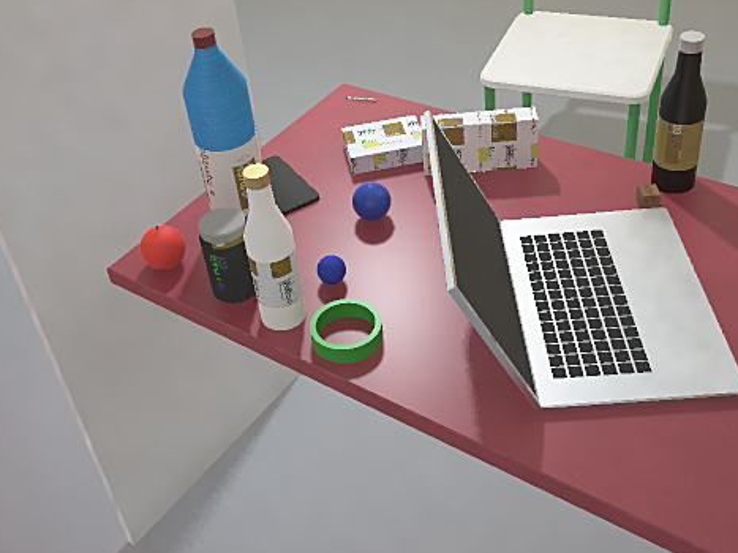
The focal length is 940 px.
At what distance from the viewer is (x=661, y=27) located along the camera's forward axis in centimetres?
263.4

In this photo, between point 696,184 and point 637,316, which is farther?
point 696,184

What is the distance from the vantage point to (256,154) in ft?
4.303

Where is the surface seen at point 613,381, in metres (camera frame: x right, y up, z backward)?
(0.278, -0.119, -1.093)

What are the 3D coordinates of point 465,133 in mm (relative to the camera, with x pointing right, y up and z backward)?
(143, 213, -1402)

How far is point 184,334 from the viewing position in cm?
195.1

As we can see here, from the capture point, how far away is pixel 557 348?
3.732 feet

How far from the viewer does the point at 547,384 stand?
1.097 metres

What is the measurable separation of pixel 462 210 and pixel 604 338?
228 mm

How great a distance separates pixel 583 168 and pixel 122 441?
107.1 centimetres

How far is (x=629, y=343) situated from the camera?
1.134m

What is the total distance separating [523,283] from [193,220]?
1.682ft

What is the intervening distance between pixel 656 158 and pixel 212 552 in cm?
125.4

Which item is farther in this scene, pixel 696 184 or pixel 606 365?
pixel 696 184

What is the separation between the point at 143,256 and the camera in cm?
131.2

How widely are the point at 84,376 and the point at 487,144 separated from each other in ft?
2.864

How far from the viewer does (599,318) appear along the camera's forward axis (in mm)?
1171

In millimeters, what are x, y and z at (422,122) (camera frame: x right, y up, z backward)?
(80, 231, -1409)

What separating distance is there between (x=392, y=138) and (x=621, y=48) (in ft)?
4.350

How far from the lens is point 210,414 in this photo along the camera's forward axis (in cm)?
212.7
